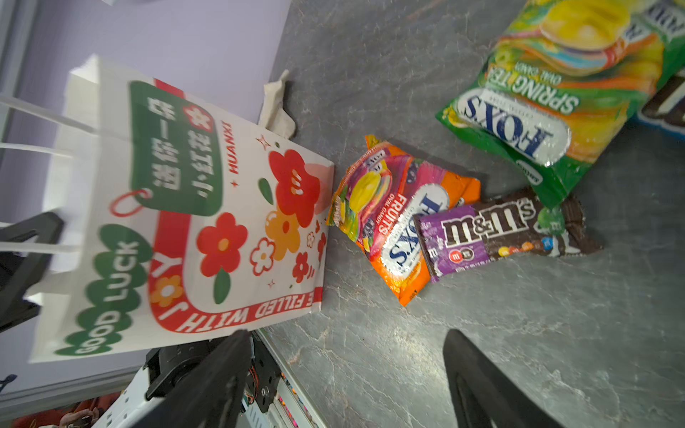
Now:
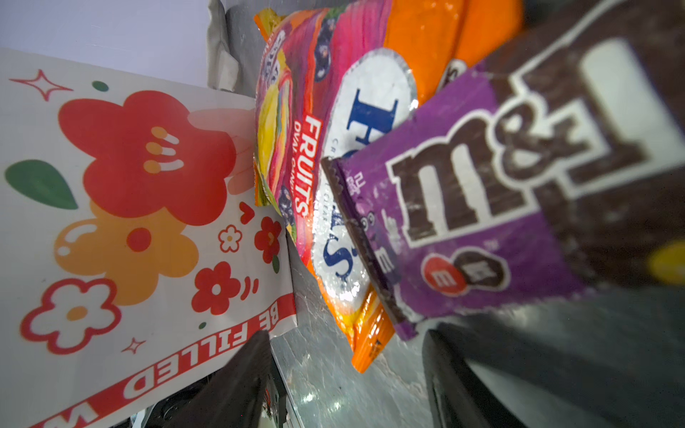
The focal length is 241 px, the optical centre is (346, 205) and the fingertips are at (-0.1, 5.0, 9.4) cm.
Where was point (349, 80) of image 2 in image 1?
[423, 189]
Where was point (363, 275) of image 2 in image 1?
[413, 262]
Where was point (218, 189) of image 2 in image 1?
[311, 209]
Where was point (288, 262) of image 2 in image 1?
[324, 265]
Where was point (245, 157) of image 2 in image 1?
[323, 194]
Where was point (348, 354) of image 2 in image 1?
[377, 315]
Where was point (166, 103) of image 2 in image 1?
[297, 157]
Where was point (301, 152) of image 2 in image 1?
[392, 207]
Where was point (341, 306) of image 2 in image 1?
[396, 277]
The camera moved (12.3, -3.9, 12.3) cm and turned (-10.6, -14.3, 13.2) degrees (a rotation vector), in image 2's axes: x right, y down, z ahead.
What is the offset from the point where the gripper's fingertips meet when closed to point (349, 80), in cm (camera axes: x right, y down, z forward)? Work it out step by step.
Match in image 1: (423, 189)
Lens distortion: small
Corrected for the turn = (423, 189) rotated by (10.6, 14.3, -13.2) degrees = (489, 110)
Disparity in x = 489 − 349 = 140 px
Pixels from centre = 489 − 346 = 143 px
Depth = (focal length × move right − pixels from centre × move ahead) ÷ disparity = (241 × 12.3 − 143 × 12.3) ÷ 140 = (2964.3 − 1758.9) ÷ 140 = 1205.4 ÷ 140 = 8.6 cm
Right of the camera ≈ 0.1 cm
Down from the camera ≈ -4.2 cm
From the fingertips = (right, down, depth) − fingertips = (0.1, -4.2, 8.6) − (-0.1, 5.0, 9.4) = (0.2, -9.2, -0.8) cm
Would closing now pinch that exact spot? no
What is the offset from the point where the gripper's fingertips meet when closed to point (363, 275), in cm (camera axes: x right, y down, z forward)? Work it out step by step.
Match in image 1: (413, 262)
Lens distortion: small
Corrected for the turn = (413, 262) rotated by (10.6, 14.3, -13.2) degrees = (489, 195)
Disparity in x = 489 − 363 = 126 px
Pixels from centre = 489 − 346 = 143 px
Depth = (focal length × move right − pixels from centre × move ahead) ÷ disparity = (241 × 12.3 − 143 × 12.3) ÷ 126 = (2964.3 − 1758.9) ÷ 126 = 1205.4 ÷ 126 = 9.6 cm
Right of the camera ≈ 0.7 cm
Down from the camera ≈ 2.6 cm
From the fingertips = (right, down, depth) − fingertips = (0.7, 2.6, 9.6) − (-0.1, 5.0, 9.4) = (0.8, -2.4, 0.2) cm
Would closing now pinch that exact spot? no
